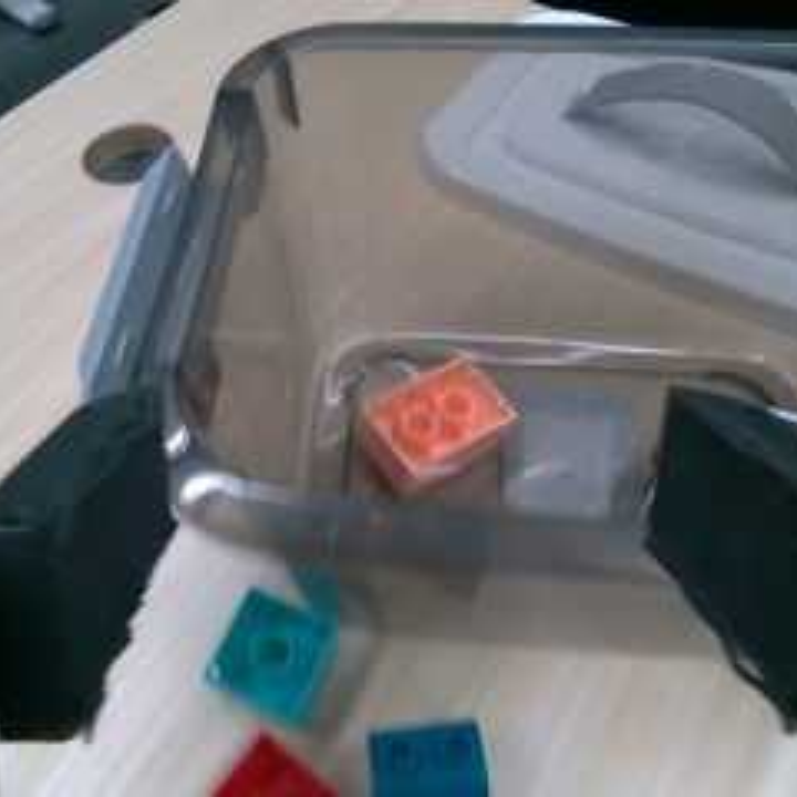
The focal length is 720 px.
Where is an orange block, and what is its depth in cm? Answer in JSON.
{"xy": [433, 423], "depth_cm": 26.5}
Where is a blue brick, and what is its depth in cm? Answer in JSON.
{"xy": [426, 755], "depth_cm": 19.9}
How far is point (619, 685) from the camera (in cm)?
23.3
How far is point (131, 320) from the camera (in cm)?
18.1
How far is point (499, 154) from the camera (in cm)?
24.3
